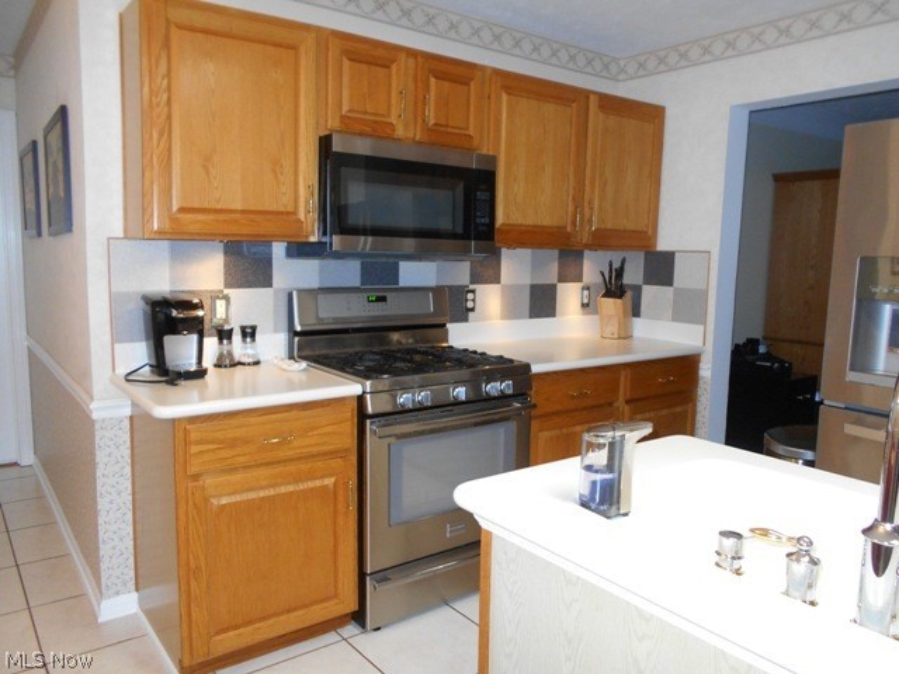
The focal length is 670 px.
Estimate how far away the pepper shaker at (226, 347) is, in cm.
256.7
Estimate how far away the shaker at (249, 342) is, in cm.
263.4
